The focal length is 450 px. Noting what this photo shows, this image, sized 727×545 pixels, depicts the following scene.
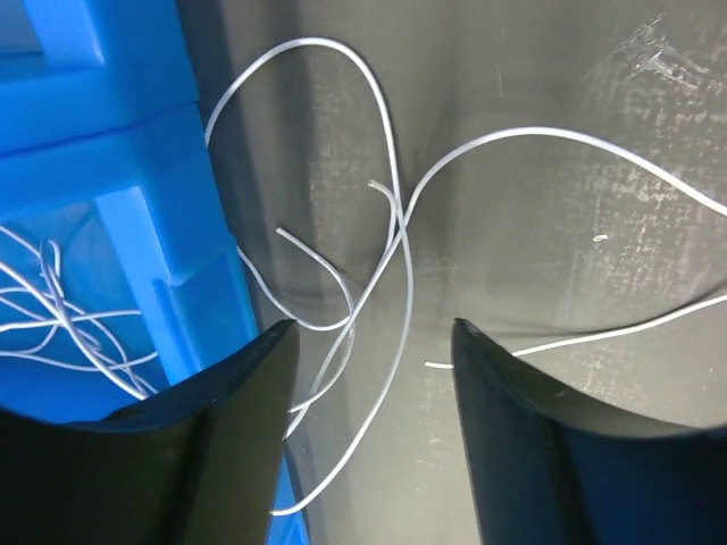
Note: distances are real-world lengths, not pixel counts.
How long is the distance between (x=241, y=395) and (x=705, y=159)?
14.0cm

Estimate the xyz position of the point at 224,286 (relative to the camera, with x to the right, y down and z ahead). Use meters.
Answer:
(-0.047, 0.004, 0.144)

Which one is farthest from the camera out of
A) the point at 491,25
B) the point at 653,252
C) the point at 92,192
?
the point at 653,252

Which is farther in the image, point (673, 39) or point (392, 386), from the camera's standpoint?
point (392, 386)

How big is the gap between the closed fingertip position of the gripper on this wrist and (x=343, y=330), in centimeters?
4.0

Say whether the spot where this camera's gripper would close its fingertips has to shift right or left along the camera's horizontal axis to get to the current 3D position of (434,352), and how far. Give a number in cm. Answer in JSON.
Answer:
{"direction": "right", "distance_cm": 2.6}

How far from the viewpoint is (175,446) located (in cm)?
6.2

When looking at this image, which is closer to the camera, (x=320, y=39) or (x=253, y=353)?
(x=253, y=353)

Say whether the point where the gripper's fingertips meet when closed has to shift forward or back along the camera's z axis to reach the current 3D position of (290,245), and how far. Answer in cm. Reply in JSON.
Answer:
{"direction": "forward", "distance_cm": 2.2}

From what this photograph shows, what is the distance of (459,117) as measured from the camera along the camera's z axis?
0.13m

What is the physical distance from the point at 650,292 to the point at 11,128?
0.589 feet

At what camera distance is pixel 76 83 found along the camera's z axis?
0.09 meters

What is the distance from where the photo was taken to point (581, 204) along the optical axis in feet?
0.46

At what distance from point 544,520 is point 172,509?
5.8cm

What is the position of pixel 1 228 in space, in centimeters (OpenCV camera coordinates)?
(-15.9, -1.9, 19.0)

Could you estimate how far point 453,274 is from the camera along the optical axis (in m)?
0.16

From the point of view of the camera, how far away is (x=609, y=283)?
151 millimetres

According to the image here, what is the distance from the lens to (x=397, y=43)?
5.02 inches

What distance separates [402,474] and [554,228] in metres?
0.15

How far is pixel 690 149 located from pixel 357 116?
0.10 m

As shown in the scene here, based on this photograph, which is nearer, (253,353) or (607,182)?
(253,353)

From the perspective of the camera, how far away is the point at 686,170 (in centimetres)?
12.8

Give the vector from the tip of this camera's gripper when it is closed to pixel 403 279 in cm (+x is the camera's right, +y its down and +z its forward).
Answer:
(1.2, -1.7, 1.9)

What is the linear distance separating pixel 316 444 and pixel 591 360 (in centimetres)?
14.0

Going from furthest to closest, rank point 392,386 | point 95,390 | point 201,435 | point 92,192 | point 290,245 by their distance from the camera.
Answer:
point 95,390 > point 392,386 > point 290,245 > point 92,192 > point 201,435

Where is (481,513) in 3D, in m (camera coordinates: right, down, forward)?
(0.028, 0.060, 0.110)

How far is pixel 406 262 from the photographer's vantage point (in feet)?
0.54
